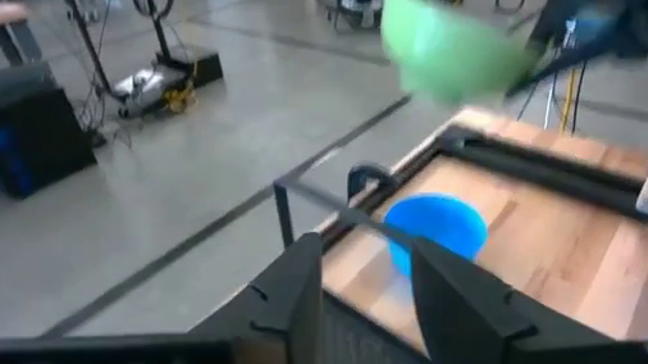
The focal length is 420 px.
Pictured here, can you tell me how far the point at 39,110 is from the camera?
2191 mm

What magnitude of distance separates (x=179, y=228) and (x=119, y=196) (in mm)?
511

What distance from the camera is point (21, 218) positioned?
2.12 meters

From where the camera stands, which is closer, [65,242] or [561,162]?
[561,162]

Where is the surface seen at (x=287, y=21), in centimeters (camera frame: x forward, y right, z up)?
(470.1, -41.2, 182.5)

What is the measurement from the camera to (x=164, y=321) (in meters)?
1.50

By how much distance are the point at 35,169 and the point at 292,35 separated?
2.74 metres

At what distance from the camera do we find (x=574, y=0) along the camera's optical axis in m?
0.23

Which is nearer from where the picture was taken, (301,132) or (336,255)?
(336,255)

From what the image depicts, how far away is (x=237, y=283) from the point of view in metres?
1.60

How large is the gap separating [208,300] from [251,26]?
3.83 metres

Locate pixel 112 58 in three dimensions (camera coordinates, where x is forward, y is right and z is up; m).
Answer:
(3.833, -1.952, 1.140)

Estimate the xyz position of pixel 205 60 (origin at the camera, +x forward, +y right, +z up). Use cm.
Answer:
(333.5, -94.9, 97.1)

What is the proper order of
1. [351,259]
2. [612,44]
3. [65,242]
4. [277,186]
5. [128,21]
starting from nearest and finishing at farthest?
[612,44]
[277,186]
[351,259]
[65,242]
[128,21]

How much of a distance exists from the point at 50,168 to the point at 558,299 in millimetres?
2588

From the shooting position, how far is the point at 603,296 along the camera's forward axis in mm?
438

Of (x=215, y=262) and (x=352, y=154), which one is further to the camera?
(x=352, y=154)

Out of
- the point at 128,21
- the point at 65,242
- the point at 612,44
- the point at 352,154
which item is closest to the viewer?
the point at 612,44

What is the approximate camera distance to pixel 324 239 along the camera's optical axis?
1.759 feet

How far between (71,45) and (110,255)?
297.4 centimetres

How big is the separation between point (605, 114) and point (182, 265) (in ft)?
8.07

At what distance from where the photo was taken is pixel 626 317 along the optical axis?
41.5 cm

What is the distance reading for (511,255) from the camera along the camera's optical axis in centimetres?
49.8
